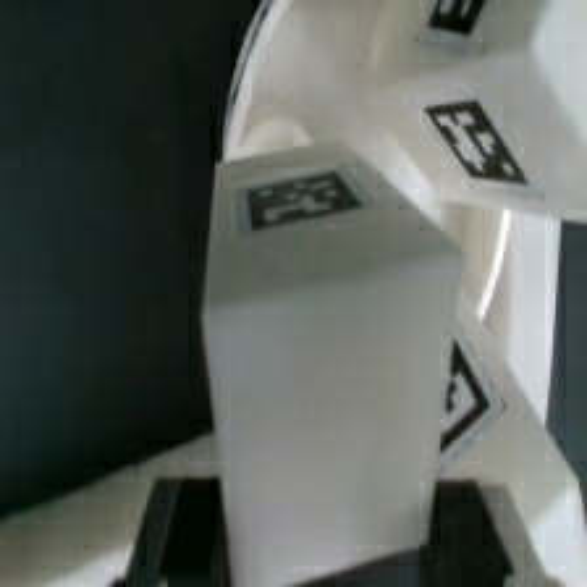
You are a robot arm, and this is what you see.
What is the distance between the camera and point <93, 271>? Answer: Somewhere near 155 mm.
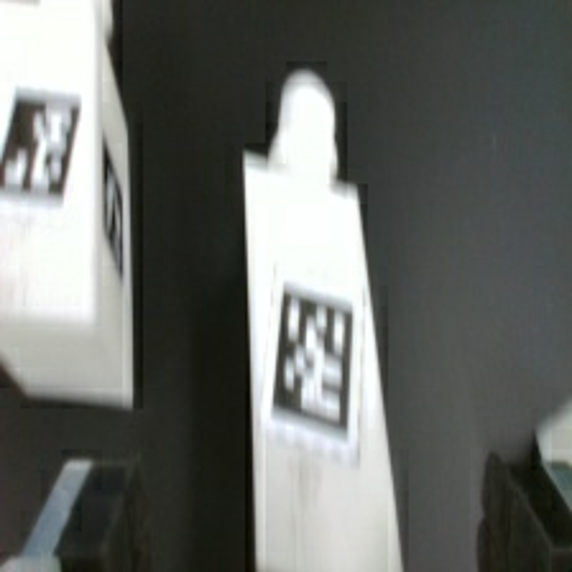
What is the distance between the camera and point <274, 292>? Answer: Somewhere near 111 mm.
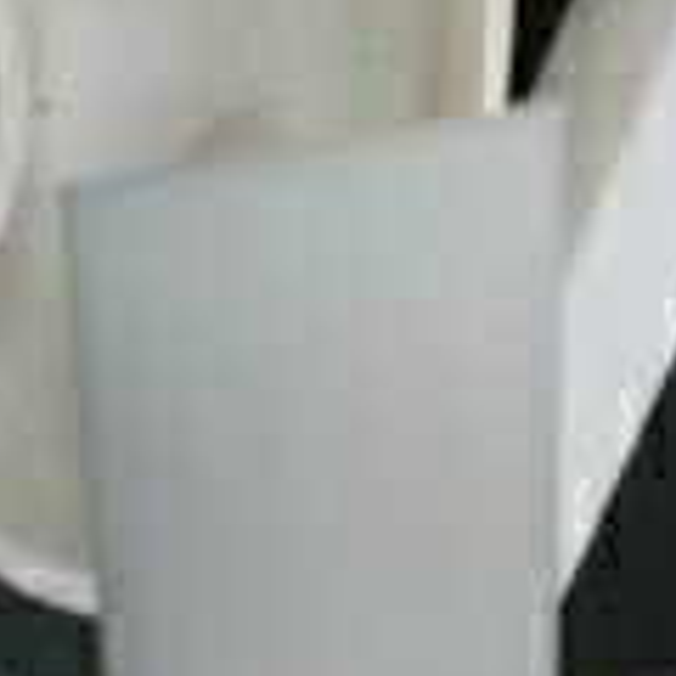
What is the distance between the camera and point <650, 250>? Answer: Somewhere near 140 mm.
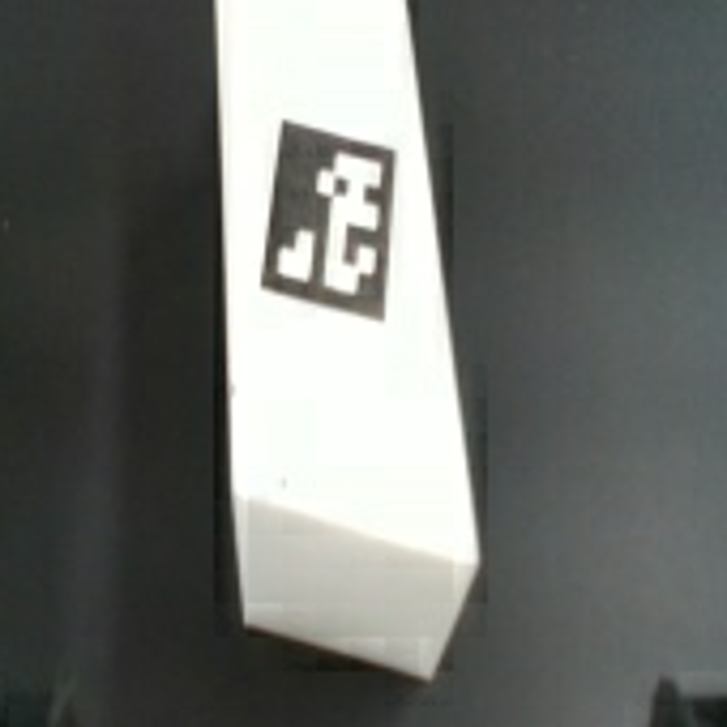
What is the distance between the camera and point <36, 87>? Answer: Somewhere near 153 mm.
